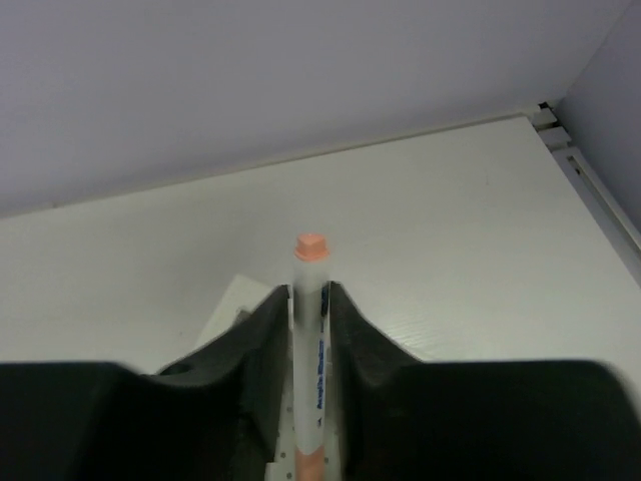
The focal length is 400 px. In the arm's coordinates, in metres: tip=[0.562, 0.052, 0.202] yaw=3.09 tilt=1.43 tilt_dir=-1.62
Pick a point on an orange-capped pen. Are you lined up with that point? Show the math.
Orange-capped pen: pixel (311, 342)
Where the gripper would land if lowered vertically: (308, 294)
Offset right in the picture ≈ 0.001 m
Offset up in the picture ≈ -0.014 m
Picture right, in the arm's axes = (cos(yaw), sin(yaw)) = (cos(3.09), sin(3.09)) = (-0.999, 0.052)
Picture up, in the arm's axes = (-sin(yaw), cos(yaw)) = (-0.052, -0.999)
Move = offset right * picture right + offset up * picture up = 0.001 * (-0.999, 0.052) + (-0.014) * (-0.052, -0.999) = (0.000, 0.014) m
Goal = tip + move = (0.562, 0.052) + (0.000, 0.014) = (0.562, 0.066) m
Distance to move = sqrt(0.000^2 + 0.014^2) = 0.014 m
Lined up (within 0.02 m)? 0.014 < 0.02, so yes
